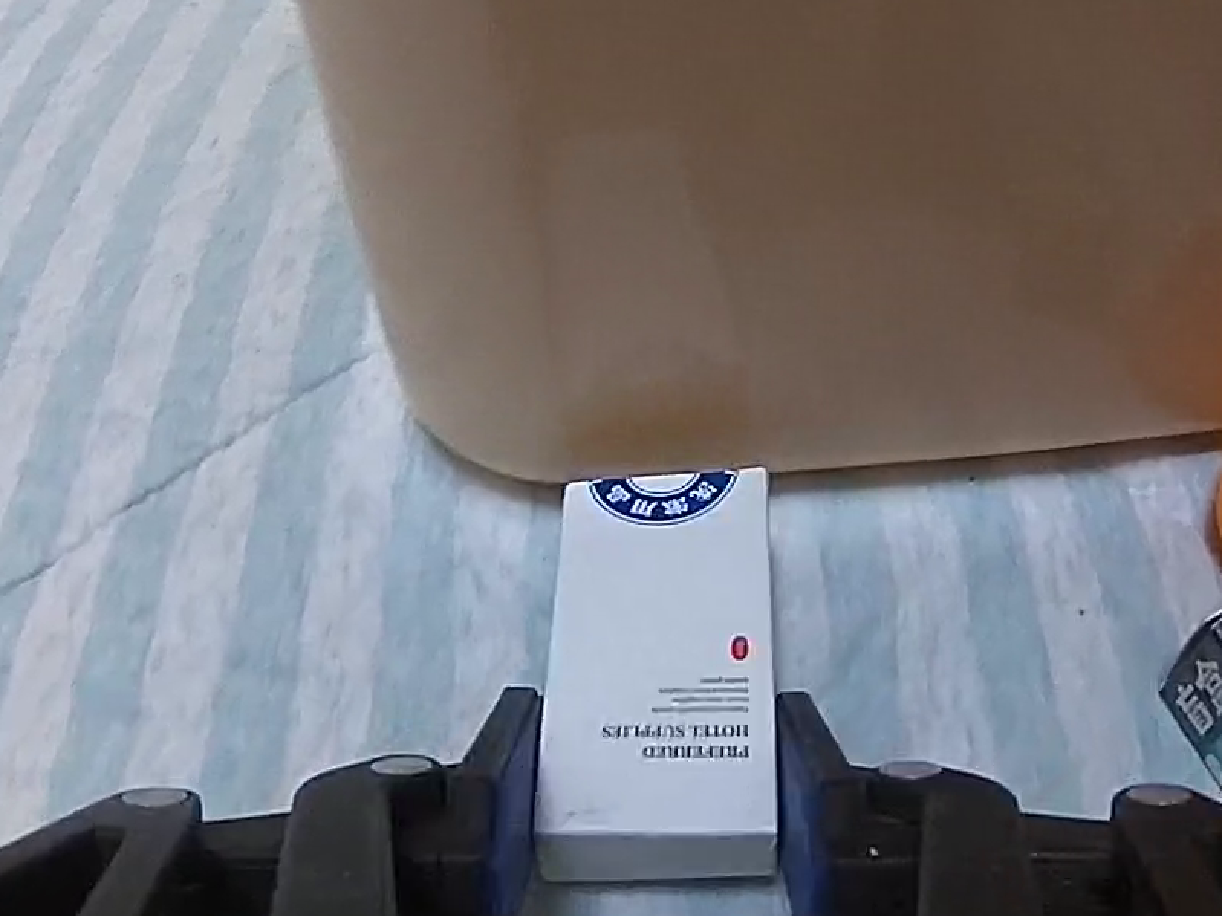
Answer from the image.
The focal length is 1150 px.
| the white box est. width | 2.9 centimetres |
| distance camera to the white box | 14.7 centimetres |
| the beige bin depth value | 12.6 centimetres |
